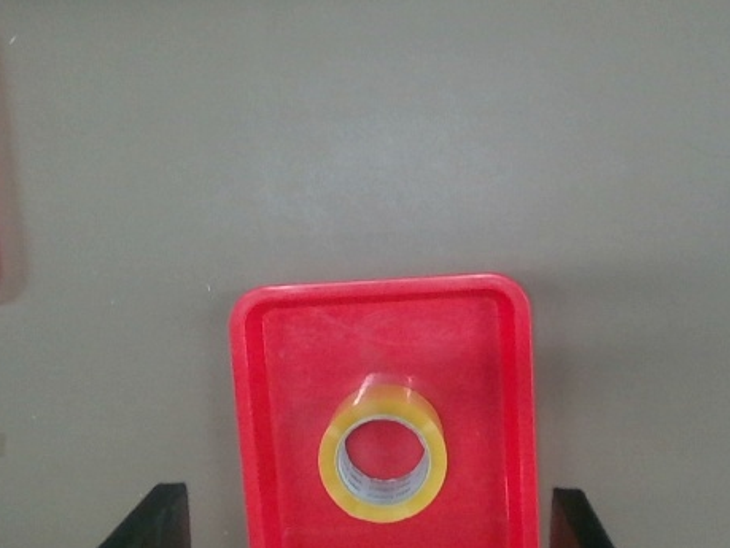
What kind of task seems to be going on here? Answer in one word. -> Picking
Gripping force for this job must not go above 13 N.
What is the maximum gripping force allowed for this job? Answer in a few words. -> 13 N
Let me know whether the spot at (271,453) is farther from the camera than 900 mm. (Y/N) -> N
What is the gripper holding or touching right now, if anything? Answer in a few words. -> Nothing, the jaws are empty
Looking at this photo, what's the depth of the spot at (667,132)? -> 534 mm
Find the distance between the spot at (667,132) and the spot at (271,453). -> 468 mm
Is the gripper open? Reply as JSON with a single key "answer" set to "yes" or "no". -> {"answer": "yes"}
